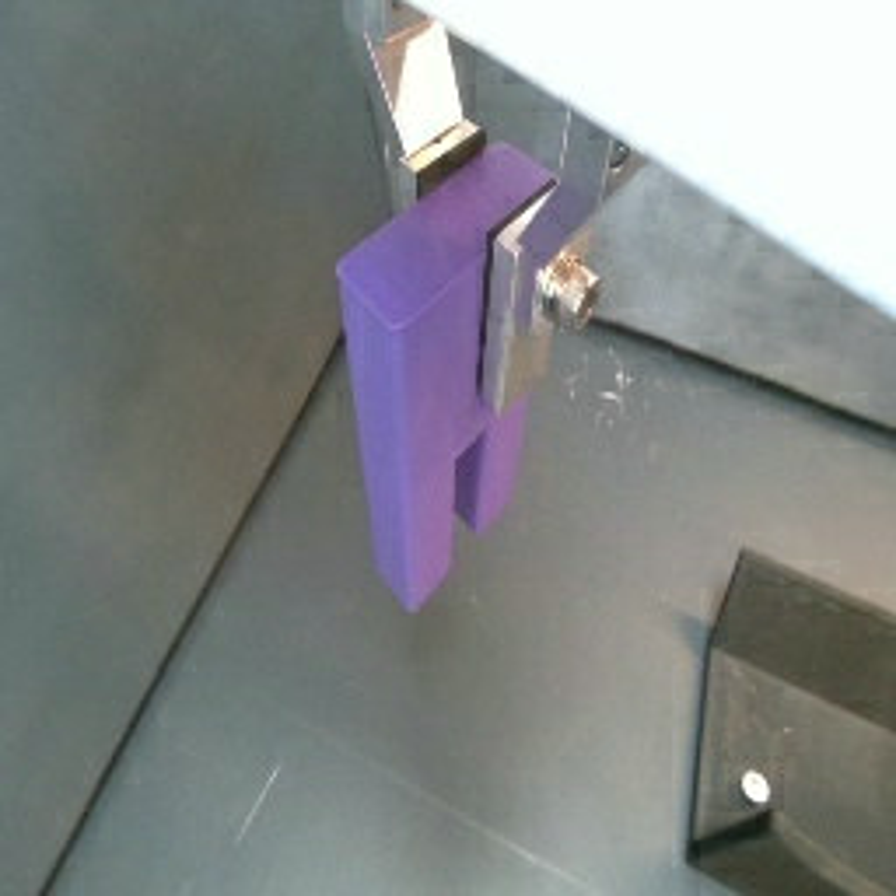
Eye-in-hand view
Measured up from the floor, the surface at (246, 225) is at 2.6 inches.
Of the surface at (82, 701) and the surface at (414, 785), the surface at (414, 785) is lower.
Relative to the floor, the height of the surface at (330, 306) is 0.7 inches.
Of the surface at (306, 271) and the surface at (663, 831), the surface at (306, 271) is higher.
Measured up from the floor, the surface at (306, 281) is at 1.3 inches.
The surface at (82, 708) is 1.0 inches above the floor.
